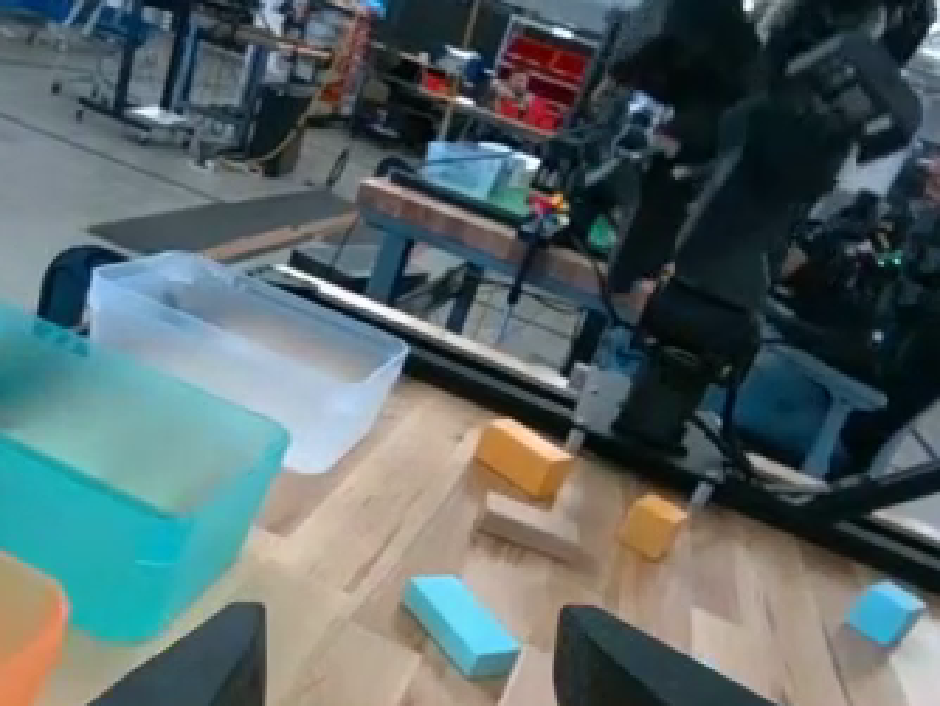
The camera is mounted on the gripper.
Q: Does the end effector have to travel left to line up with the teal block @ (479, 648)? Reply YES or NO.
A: NO.
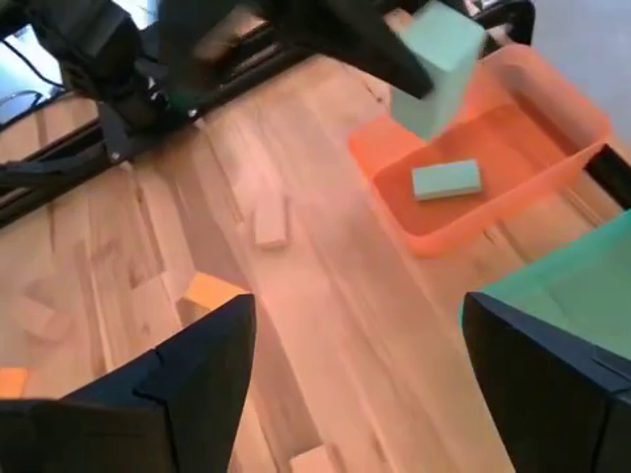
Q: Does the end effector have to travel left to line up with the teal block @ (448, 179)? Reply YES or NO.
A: NO.
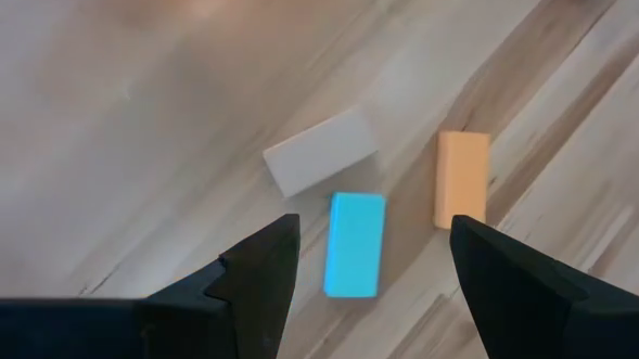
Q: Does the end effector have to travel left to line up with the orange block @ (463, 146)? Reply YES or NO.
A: NO.
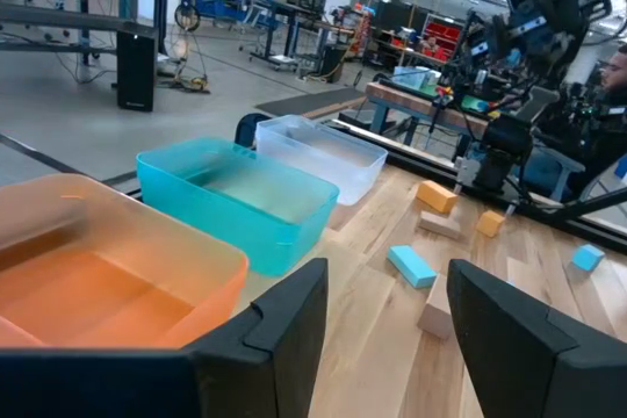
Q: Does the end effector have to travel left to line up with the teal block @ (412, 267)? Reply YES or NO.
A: NO.
